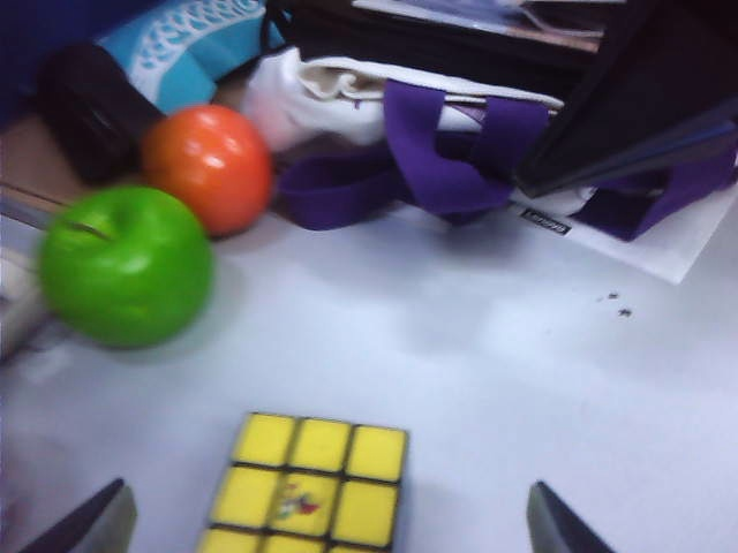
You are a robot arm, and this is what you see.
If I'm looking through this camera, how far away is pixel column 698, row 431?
Estimated at 22.5 centimeters.
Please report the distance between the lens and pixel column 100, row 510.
About 8.2 centimeters from the camera.
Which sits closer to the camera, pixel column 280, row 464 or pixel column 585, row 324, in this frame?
That's pixel column 280, row 464.
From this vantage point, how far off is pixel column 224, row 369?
About 26.2 centimeters from the camera.
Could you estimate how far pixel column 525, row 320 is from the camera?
About 27.2 centimeters.
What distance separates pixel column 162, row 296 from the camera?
About 24.9 centimeters.
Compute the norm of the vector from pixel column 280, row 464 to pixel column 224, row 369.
The distance is about 10.8 centimeters.
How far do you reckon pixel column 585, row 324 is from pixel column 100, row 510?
About 23.8 centimeters apart.
